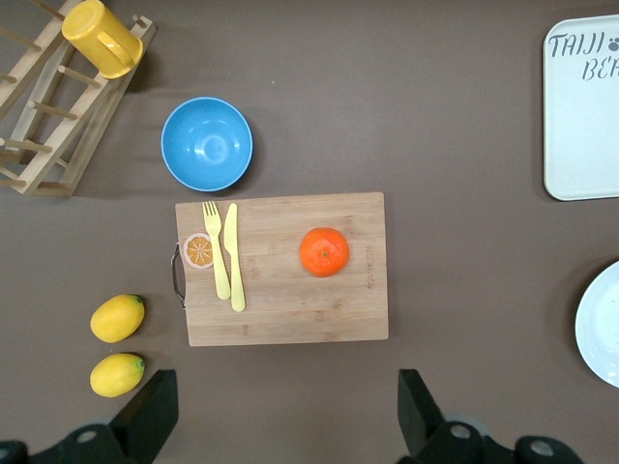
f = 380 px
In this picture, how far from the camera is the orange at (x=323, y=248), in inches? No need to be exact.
21

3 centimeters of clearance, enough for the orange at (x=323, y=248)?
no

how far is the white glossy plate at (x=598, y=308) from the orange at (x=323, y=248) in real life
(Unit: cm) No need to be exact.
45

